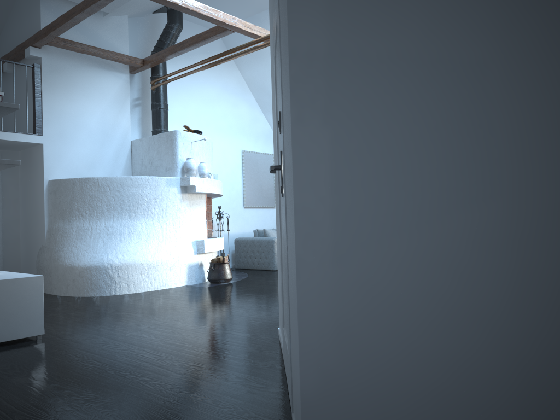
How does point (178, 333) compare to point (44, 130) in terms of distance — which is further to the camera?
point (44, 130)

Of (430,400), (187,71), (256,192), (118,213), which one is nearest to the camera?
(430,400)

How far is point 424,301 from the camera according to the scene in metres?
1.28

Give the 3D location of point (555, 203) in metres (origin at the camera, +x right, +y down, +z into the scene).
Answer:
(0.61, -0.02, 1.08)

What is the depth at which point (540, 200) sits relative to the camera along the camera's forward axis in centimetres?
110

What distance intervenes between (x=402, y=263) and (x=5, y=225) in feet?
24.6

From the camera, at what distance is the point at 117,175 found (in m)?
7.78

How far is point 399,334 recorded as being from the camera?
4.37ft

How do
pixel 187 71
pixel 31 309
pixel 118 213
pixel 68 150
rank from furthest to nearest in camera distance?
pixel 187 71
pixel 68 150
pixel 118 213
pixel 31 309

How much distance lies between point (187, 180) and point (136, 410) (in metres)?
5.07

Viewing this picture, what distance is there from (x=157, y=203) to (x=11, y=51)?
330 cm

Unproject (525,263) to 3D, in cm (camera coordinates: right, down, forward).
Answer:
(57, 12, 112)

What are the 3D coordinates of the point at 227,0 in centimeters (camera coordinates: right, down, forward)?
(-91, -364, 842)

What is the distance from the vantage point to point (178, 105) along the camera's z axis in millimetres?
8956

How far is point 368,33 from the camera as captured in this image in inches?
55.0

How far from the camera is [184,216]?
7.22 metres

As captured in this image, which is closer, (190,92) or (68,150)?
(68,150)

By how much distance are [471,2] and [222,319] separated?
3728 mm

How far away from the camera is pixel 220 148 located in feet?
31.8

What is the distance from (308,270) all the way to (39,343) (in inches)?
119

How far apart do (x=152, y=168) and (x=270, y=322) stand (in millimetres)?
4224

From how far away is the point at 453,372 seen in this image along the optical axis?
48.5 inches

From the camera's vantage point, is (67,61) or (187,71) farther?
(187,71)
